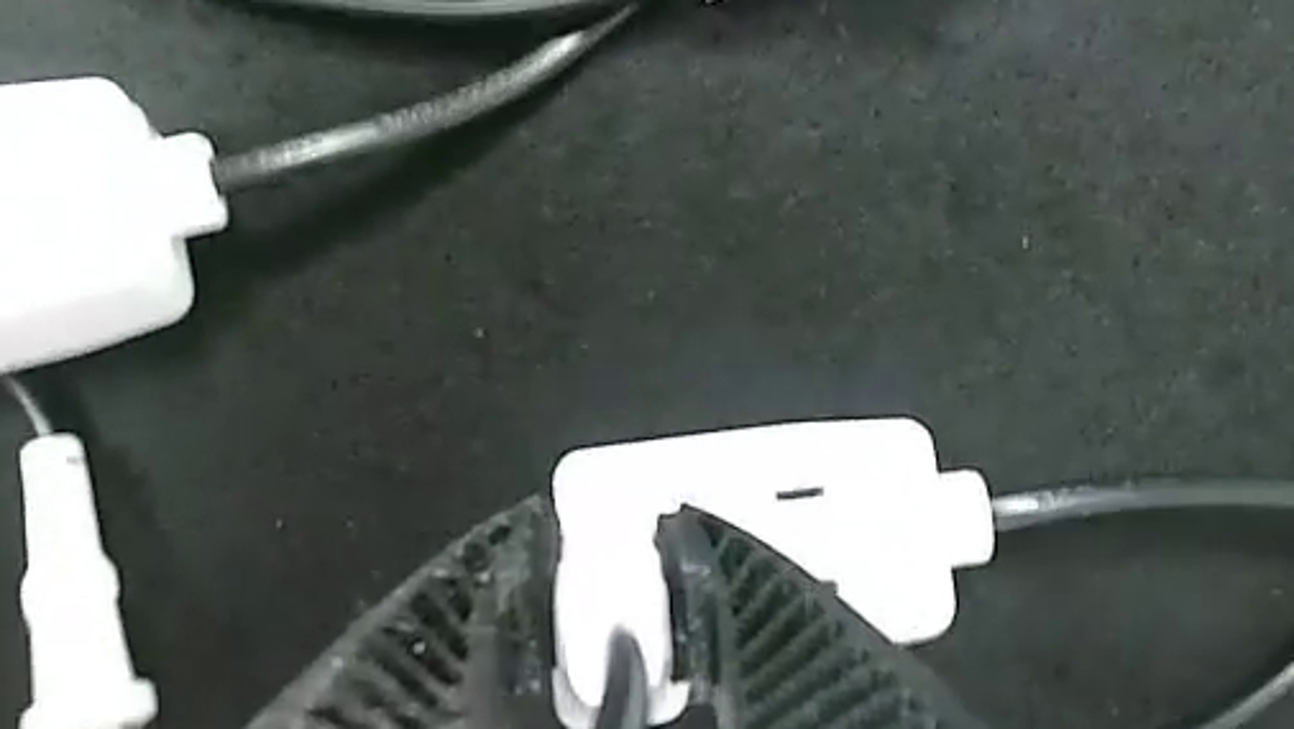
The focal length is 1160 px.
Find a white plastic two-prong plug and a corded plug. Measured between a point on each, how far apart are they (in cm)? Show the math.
White plastic two-prong plug: pixel (88, 702), depth ≈ 13.6 cm
Corded plug: pixel (49, 216), depth ≈ 13.8 cm
Gap in the image plane ≈ 5.7 cm
Depth gap = 13.8 - 13.6 = 0.2 cm
Straight-line distance = √(gap in the image plane² + depth gap²) = √(5.7² + 0.2²) = 5.7 cm
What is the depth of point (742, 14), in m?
0.163
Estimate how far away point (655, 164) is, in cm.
16.2
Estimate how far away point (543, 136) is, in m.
0.161
